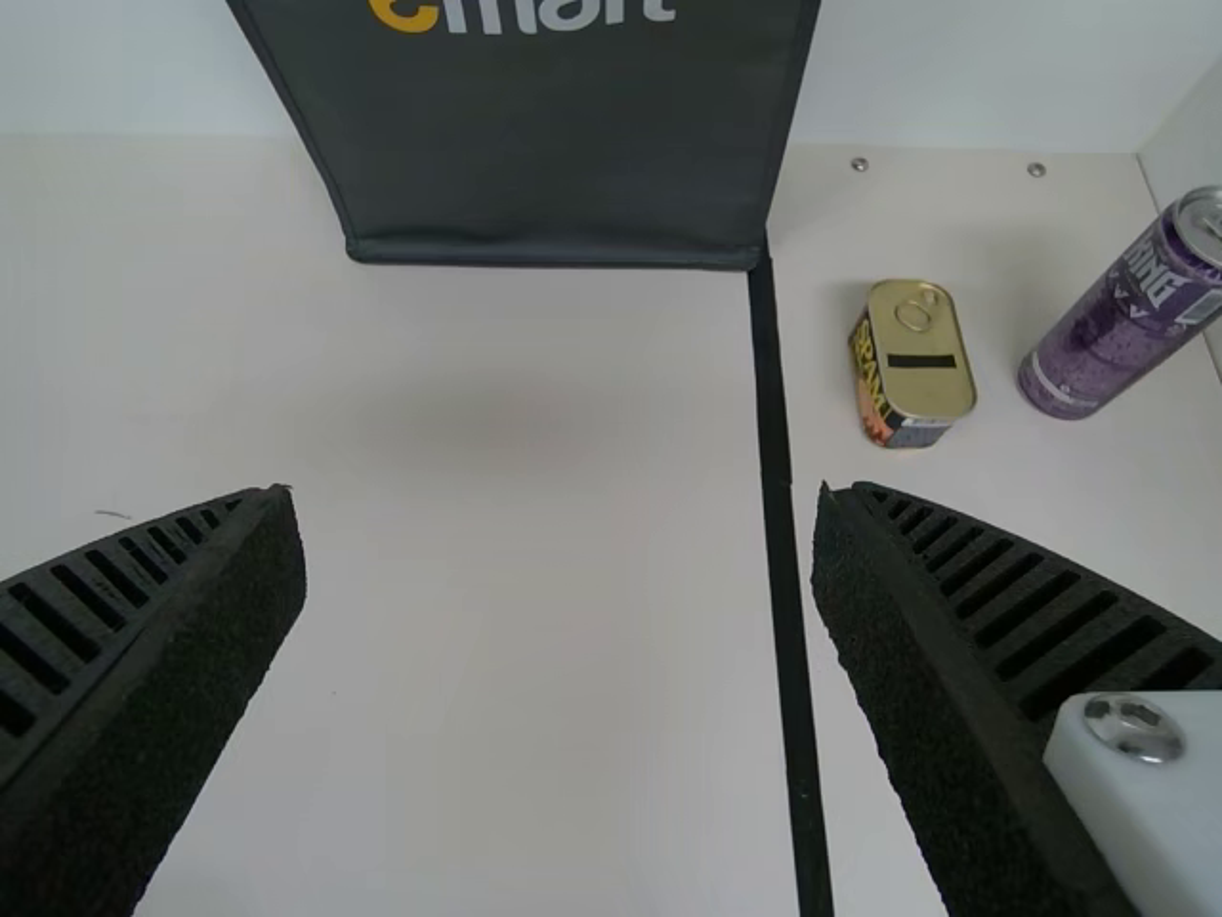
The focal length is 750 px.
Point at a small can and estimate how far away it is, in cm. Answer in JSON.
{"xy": [905, 342], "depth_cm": 46.6}
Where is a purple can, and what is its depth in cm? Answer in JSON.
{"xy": [1156, 297], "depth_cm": 39.2}
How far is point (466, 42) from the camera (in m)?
0.39
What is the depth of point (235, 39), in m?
0.53
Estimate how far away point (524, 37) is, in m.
0.39
